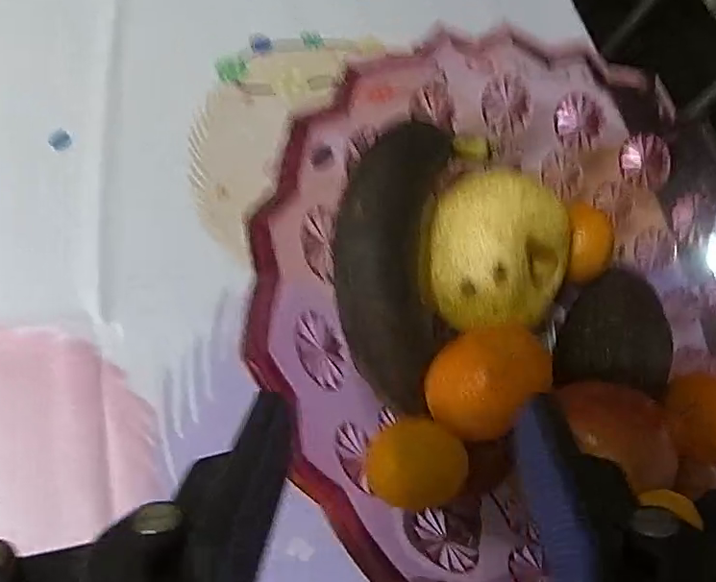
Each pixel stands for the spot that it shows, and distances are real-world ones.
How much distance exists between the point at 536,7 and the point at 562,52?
14.0cm

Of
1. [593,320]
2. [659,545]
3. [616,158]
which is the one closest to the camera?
[659,545]

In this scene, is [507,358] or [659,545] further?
[507,358]

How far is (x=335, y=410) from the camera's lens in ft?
0.68

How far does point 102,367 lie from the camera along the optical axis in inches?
9.33

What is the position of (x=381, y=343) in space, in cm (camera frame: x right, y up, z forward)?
(0.8, -1.9, 21.3)

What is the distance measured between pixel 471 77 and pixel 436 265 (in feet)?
0.32

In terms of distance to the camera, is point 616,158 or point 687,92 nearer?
point 616,158

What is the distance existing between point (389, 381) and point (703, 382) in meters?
0.14

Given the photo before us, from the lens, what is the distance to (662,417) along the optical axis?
0.20 metres

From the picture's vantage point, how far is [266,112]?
11.67 inches

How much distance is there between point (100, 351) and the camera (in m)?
0.24

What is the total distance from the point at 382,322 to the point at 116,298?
0.401 ft

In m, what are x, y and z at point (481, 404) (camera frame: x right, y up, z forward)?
(0.040, -0.038, 0.190)

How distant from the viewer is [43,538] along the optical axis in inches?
8.14

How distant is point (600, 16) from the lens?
1.712 ft

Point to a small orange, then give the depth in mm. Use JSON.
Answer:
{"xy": [419, 459], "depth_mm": 185}

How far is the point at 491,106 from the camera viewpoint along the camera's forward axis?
0.27 meters
